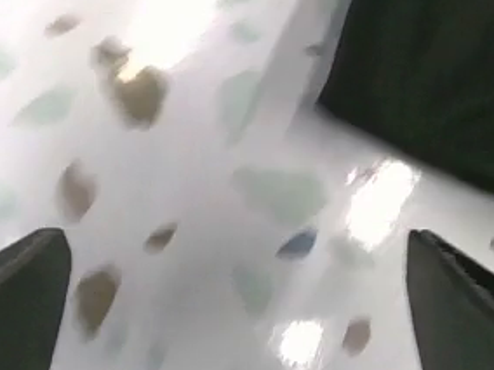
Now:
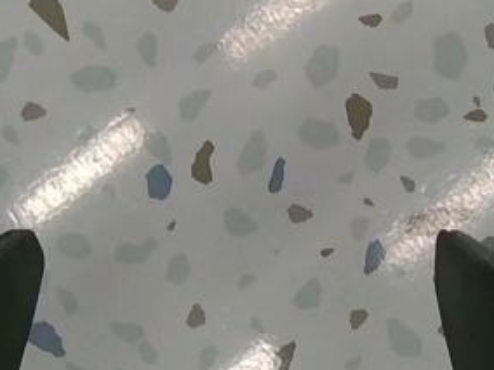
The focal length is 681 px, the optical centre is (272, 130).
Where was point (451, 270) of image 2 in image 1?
on the gripper
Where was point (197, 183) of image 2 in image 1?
out of view
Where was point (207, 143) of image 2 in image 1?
out of view
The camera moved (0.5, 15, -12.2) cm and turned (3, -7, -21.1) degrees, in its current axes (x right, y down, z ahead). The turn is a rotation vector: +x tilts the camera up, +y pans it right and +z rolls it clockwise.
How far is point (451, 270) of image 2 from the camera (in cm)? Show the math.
Same point in image 1: it moves with the camera, so can't triangulate
Estimated depth ≈ 13.4 cm
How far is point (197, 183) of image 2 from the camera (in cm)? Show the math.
Same point in image 1: out of view, so can't triangulate
Estimated depth ≈ 31.0 cm
